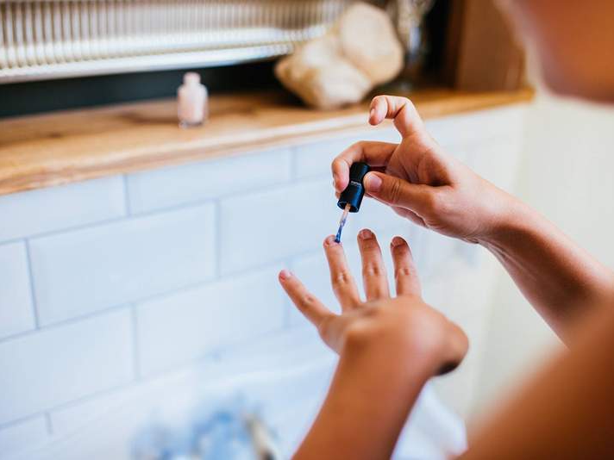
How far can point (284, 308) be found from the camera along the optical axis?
109 centimetres

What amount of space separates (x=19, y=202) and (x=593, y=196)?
3.07ft

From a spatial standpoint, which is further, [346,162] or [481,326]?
[481,326]

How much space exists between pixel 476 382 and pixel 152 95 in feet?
3.04

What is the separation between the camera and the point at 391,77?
108 cm

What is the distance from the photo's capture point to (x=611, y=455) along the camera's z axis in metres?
0.37

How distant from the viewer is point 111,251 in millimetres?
865

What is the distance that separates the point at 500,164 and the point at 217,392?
641mm

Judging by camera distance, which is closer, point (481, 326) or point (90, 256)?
point (90, 256)

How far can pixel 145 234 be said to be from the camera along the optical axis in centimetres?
89

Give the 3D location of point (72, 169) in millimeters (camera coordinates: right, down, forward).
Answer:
(-265, -69, 779)

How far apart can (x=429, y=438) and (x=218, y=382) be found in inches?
14.0

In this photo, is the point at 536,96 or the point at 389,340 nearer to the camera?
the point at 389,340

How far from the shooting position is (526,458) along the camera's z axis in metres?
0.38

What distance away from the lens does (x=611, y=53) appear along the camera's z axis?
398mm

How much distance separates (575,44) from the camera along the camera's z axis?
413mm

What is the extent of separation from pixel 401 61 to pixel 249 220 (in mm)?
364

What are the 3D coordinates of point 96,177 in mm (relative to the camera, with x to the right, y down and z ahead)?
(-246, -61, 802)

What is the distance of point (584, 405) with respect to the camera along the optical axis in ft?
1.20

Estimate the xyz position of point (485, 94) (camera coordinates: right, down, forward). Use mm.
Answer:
(302, -230, 1156)

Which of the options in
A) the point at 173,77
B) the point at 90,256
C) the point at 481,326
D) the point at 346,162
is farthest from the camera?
the point at 481,326

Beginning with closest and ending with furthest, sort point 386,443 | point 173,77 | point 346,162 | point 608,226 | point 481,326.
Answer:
point 386,443, point 346,162, point 173,77, point 608,226, point 481,326

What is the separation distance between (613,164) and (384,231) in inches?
16.3
